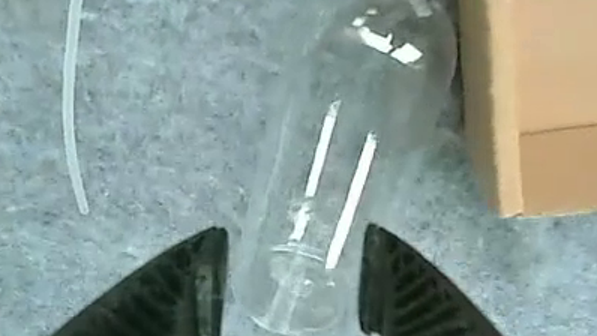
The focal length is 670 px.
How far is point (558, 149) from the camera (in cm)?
18.8
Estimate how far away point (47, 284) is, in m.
0.234
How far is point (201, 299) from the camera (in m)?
0.114
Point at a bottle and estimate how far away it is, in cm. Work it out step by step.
Pixel: (366, 87)
Edges: (279, 97), (411, 154)
Apparent size = √((411 - 279)² + (154 - 97)²) = 144 px
Physical size ≈ 4.5 cm
Distance = focal length × physical size / apparent size = 670 × 4.5 / 144 = 20.9 cm
